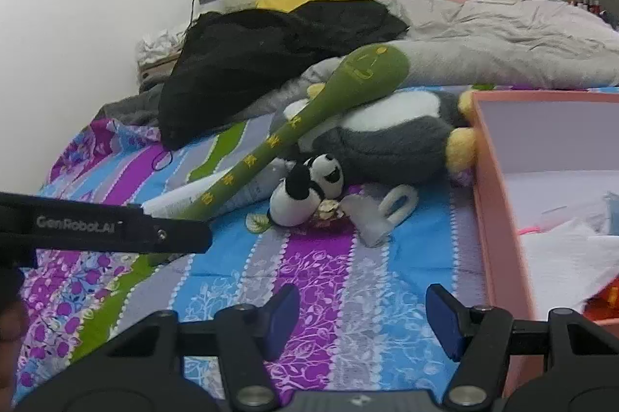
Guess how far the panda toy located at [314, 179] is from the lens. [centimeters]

42.9 centimeters

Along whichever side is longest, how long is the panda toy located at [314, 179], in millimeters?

107 millimeters

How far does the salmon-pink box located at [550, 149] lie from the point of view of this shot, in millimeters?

435 millimeters

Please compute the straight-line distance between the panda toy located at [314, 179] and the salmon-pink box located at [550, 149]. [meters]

0.311 meters

